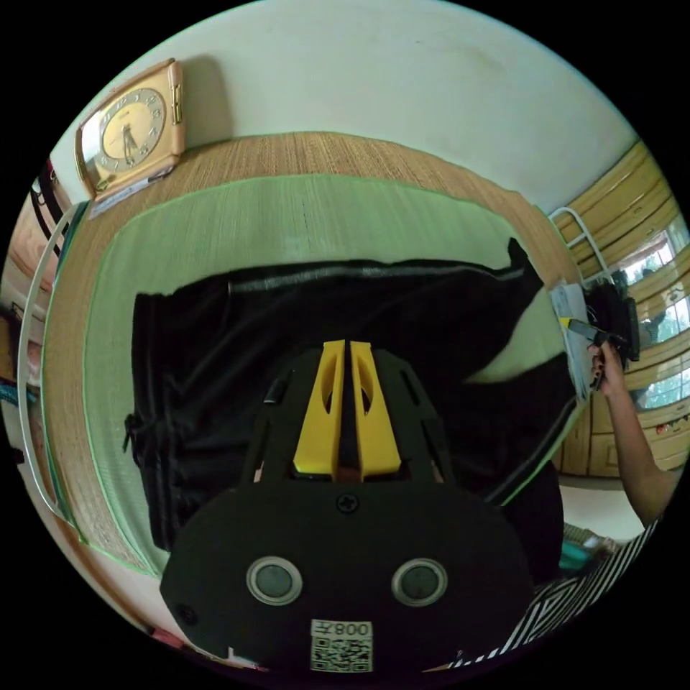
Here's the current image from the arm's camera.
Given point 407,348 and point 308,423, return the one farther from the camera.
point 407,348
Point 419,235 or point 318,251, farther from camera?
point 419,235
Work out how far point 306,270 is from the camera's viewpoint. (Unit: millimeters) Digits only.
237
